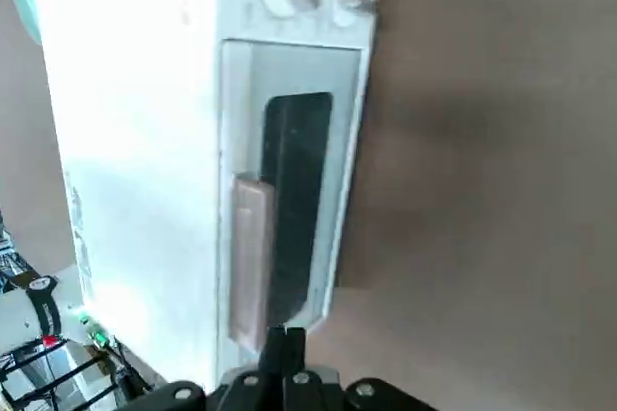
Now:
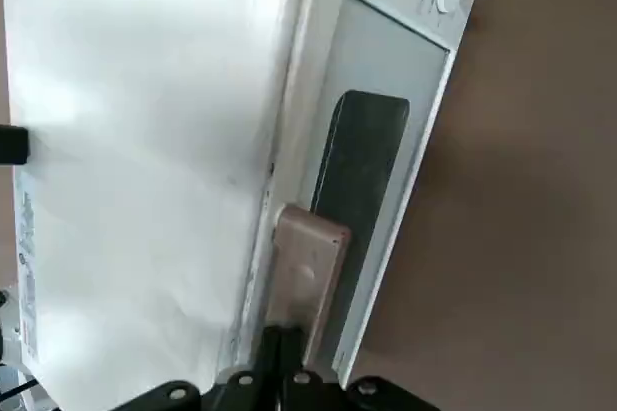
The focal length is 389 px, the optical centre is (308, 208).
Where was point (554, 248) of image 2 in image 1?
[462, 191]
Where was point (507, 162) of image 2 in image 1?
[423, 129]
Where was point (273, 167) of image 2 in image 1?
[223, 154]
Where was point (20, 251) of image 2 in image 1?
[74, 229]
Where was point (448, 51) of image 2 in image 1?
[360, 49]
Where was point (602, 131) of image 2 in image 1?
[482, 99]
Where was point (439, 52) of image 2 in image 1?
[351, 53]
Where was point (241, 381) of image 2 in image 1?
on the gripper
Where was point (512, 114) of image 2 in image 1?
[422, 92]
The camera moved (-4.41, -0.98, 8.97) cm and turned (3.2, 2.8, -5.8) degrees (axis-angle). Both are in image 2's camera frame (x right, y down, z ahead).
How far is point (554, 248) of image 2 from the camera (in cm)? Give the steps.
Match in image 1: (462, 191)
Lens distortion: small
With the camera's turn undone = (462, 191) rotated by (-3.2, -2.8, 5.8) degrees = (440, 227)
Disparity in x = 440 - 554 = -114 px
Pixels from centre = 440 - 308 = 132 px
Depth = (focal length × move right - pixels from centre × move ahead) / disparity = (389 × (-4.41) - 132 × 8.97) / (-114) = (-1715.49 - 1184.04) / (-114) = -2899.53 / (-114) = 25.4 cm
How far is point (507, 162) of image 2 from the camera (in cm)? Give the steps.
Match in image 1: (423, 129)
Lens distortion: small
With the camera's turn undone = (423, 129) rotated by (-3.2, -2.8, 5.8) degrees = (408, 163)
Disparity in x = 408 - 507 = -99 px
Pixels from centre = 408 - 308 = 100 px
Depth = (focal length × move right - pixels from centre × move ahead) / disparity = (389 × (-4.41) - 100 × 8.97) / (-99) = (-1715.49 - 897) / (-99) = -2612.49 / (-99) = 26.4 cm
